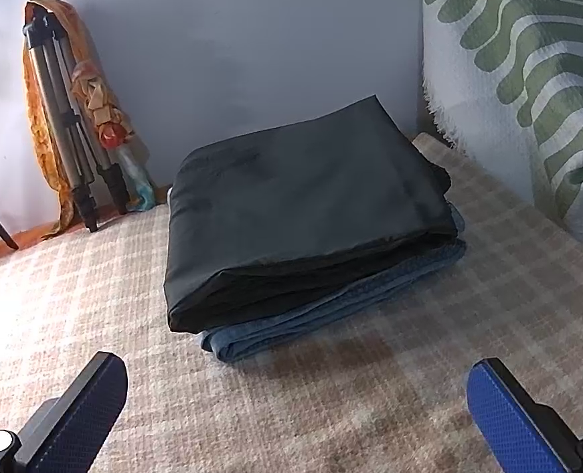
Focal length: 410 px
Is the surface at (405, 340) located more distant from the camera compared to the checked bed cover at (357, 441)? Answer: Yes.
Is the surface at (524, 9) located more distant from the camera compared to the surface at (191, 437)? Answer: Yes.
Is the surface at (270, 21) located more distant from the camera compared to the surface at (271, 387)? Answer: Yes.
Distance of the surface at (335, 300) from the lens? Answer: Estimated at 12.7 in.
Estimate the camera's range to the surface at (460, 251). Answer: Somewhere near 13.4 in.
From the surface at (270, 21), how far is the checked bed cover at (357, 441)? Answer: Roughly 20.8 in in a straight line.
